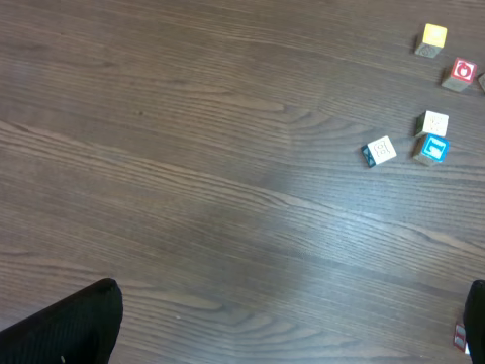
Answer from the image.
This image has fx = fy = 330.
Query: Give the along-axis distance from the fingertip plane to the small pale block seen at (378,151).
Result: The approach-axis offset between the TCP and the small pale block seen at (378,151) is 13.1 inches.
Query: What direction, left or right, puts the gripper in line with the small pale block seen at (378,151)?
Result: Relative to the gripper, the small pale block seen at (378,151) is on the right.
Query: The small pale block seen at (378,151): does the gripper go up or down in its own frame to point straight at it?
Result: In the gripper frame, pointing straight at the small pale block seen at (378,151) requires the gripper to move down.
